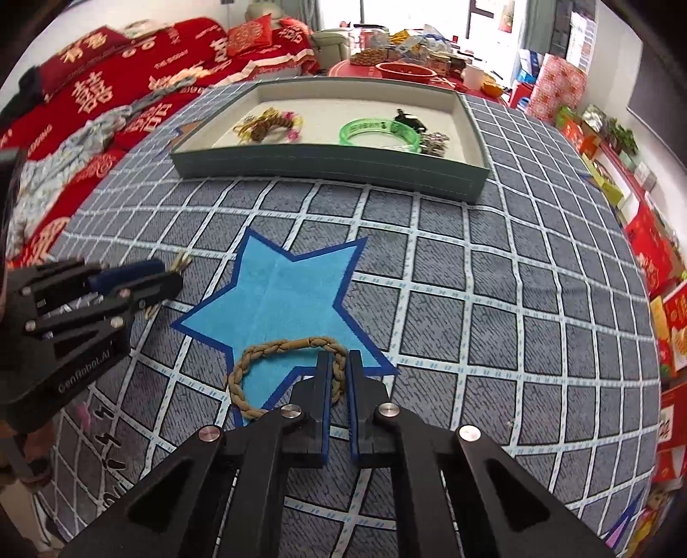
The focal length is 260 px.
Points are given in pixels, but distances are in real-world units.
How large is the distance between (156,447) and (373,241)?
189mm

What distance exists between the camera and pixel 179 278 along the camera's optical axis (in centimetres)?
15.3

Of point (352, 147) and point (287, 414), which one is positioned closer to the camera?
point (287, 414)

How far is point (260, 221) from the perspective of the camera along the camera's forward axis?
0.600 ft

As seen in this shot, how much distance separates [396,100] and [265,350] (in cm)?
34.5

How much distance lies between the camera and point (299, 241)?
0.559ft

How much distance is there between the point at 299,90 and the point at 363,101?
9.5 cm

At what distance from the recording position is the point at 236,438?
0.069 meters

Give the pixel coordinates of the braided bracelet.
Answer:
[284,348]

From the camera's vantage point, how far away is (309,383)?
9.8cm

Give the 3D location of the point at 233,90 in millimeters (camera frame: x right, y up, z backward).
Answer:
(-209, 412, -387)

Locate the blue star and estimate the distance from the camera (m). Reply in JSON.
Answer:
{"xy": [279, 296], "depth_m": 0.151}

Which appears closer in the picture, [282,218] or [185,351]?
[185,351]

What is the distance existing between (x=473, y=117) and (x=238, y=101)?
0.326 metres

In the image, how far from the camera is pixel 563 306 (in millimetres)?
135

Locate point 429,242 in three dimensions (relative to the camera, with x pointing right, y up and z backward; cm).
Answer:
(6.1, 3.3, -16.4)

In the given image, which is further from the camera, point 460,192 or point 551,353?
point 460,192

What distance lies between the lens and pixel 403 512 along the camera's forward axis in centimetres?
4.4

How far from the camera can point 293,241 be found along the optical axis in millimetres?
171
